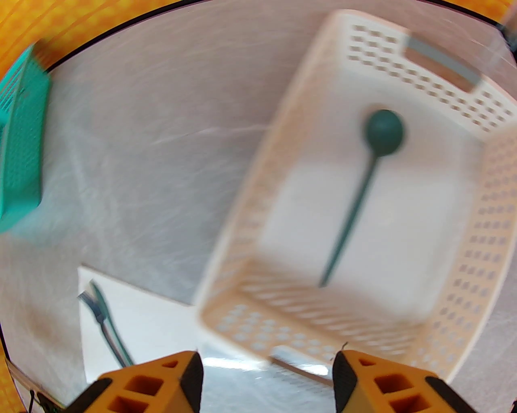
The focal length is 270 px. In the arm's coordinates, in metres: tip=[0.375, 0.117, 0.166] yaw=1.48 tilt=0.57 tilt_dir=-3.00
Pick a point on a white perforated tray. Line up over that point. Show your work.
White perforated tray: pixel (412, 291)
Where the gripper would land: (290, 287)
Gap right in the picture ≈ 0.121 m
Gap up in the picture ≈ -0.009 m
Picture right, in the arm's axes = (cos(yaw), sin(yaw)) = (cos(1.48), sin(1.48)) = (0.091, 0.996)
Picture up, in the arm's axes = (-sin(yaw), cos(yaw)) = (-0.996, 0.091)
Move = gap right * picture right + gap up * picture up = 0.121 * (0.091, 0.996) + (-0.009) * (-0.996, 0.091) = (0.020, 0.120) m
Target = tip + move = (0.375, 0.117) + (0.020, 0.120) = (0.395, 0.237) m
Length of the move = sqrt(0.020^2 + 0.120^2) = 0.122 m
Lined up already (within 0.02 m)? 0.122 >= 0.02, so no
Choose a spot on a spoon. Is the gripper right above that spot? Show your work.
Spoon: pixel (383, 131)
Where the gripper would land: (290, 287)
Gap right in the picture ≈ 0.091 m
Gap up in the picture ≈ 0.142 m
Picture right, in the arm's axes = (cos(yaw), sin(yaw)) = (cos(1.48), sin(1.48)) = (0.091, 0.996)
Picture up, in the arm's axes = (-sin(yaw), cos(yaw)) = (-0.996, 0.091)
Move = gap right * picture right + gap up * picture up = 0.091 * (0.091, 0.996) + 0.142 * (-0.996, 0.091) = (-0.133, 0.104) m
Target = tip + move = (0.375, 0.117) + (-0.133, 0.104) = (0.242, 0.221) m
Length of the move = sqrt((-0.133)^2 + 0.104^2) = 0.169 m
Lined up (within 0.02 m)? 0.169 >= 0.02, so no
